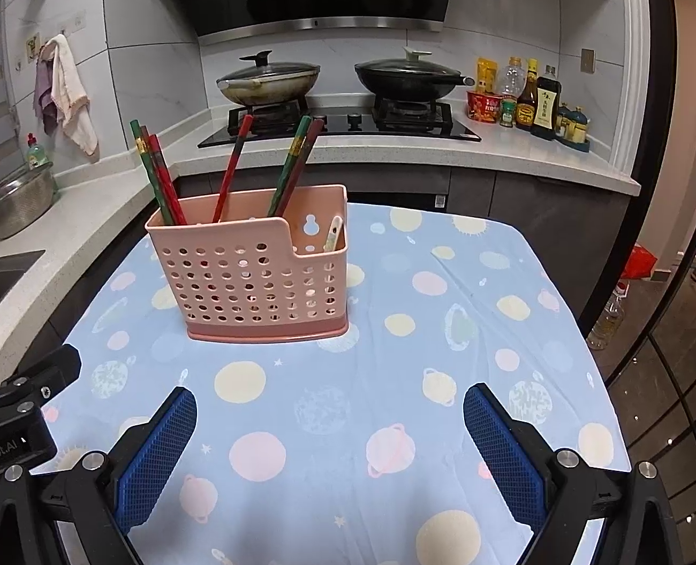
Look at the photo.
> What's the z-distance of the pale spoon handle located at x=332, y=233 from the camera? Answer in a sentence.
Along the camera's viewing axis, the pale spoon handle located at x=332, y=233 is 0.329m out.
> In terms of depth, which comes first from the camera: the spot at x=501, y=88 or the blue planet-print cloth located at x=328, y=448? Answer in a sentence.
When the spot at x=501, y=88 and the blue planet-print cloth located at x=328, y=448 are compared by distance to the camera, the closer is the blue planet-print cloth located at x=328, y=448.
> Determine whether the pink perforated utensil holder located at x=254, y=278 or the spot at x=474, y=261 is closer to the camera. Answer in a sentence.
Between the pink perforated utensil holder located at x=254, y=278 and the spot at x=474, y=261, the lens is nearest to the pink perforated utensil holder located at x=254, y=278.
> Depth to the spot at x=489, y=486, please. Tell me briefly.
Measured from the camera, the spot at x=489, y=486 is 0.217m away.
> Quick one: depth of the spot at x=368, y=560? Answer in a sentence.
Looking through the camera, the spot at x=368, y=560 is about 0.176m away.
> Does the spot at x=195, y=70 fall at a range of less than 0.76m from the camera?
No.
